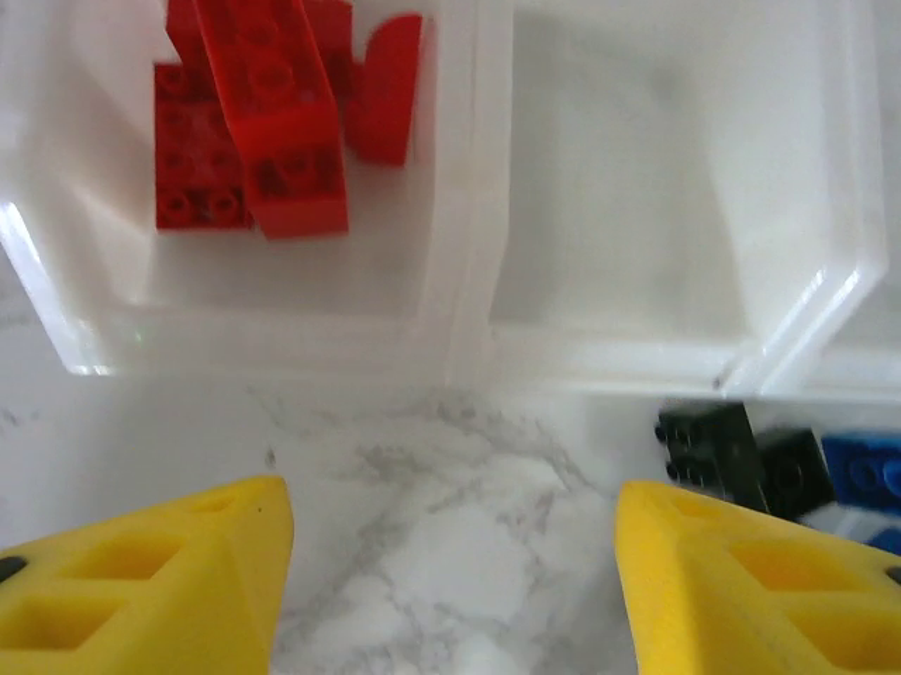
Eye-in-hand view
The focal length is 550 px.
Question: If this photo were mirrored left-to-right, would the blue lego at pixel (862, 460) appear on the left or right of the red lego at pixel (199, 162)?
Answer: left

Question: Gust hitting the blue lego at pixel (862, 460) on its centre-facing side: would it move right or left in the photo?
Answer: right

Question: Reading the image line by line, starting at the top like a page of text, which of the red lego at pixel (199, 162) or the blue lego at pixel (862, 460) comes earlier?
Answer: the red lego

